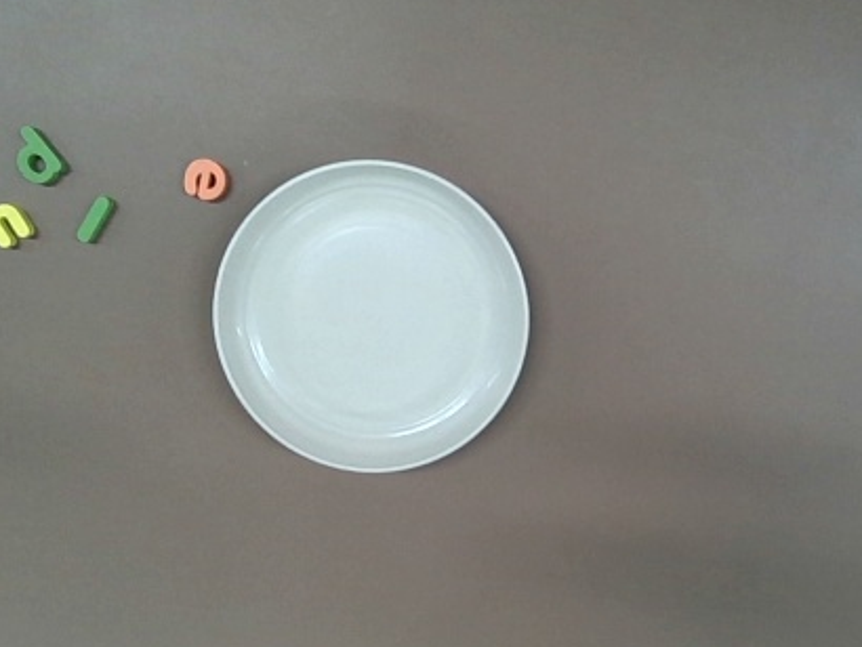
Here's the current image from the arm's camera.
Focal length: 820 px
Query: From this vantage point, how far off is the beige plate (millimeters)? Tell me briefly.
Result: The depth is 532 mm.
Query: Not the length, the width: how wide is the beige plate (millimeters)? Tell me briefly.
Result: Something like 201 mm.
